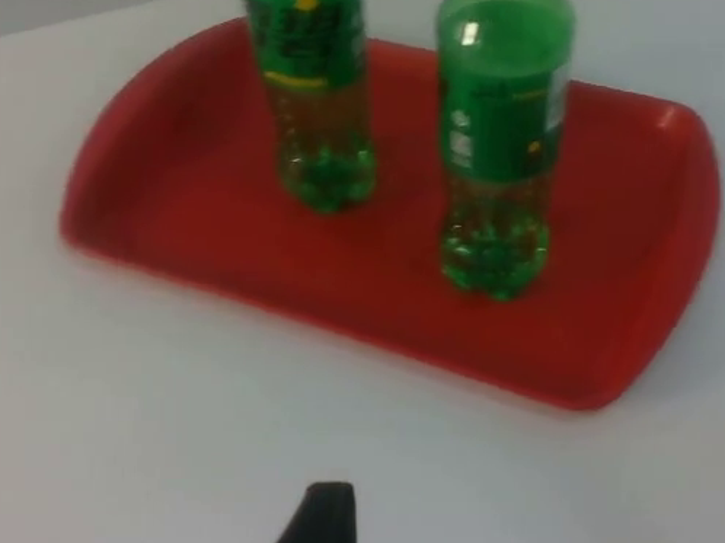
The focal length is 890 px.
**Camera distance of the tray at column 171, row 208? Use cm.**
56.8

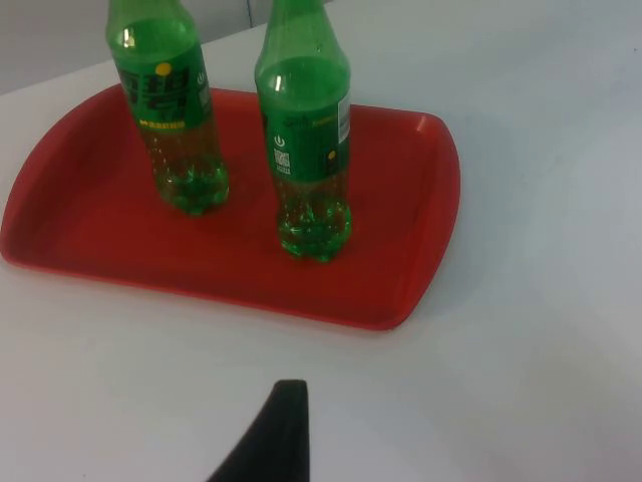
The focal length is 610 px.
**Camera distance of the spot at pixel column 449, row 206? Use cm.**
51.6

